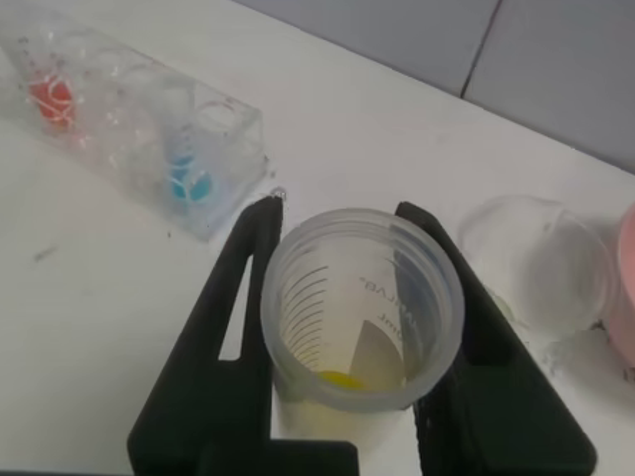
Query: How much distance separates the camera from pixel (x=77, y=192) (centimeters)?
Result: 37.9
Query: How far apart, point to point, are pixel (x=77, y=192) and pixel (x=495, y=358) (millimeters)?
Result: 381
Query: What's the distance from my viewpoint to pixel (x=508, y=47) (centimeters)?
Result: 38.9
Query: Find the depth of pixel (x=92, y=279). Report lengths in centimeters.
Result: 33.8
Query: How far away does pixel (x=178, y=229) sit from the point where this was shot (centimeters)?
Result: 36.4
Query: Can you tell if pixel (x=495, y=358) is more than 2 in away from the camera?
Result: yes
